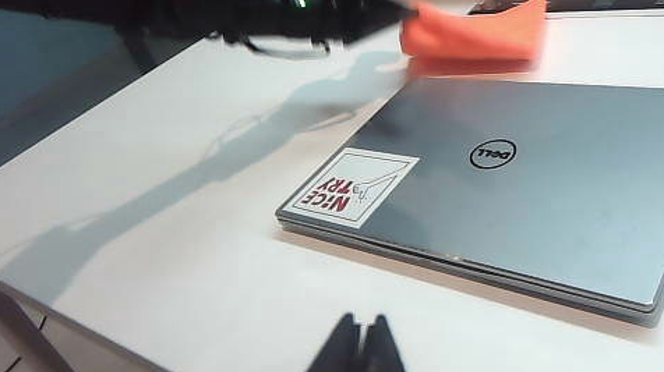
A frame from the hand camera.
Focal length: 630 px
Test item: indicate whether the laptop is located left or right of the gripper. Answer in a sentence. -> From the hand's current position, the laptop is to the right.
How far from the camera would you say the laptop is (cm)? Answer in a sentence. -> The estimated depth of the laptop from the camera is 46.8 cm.
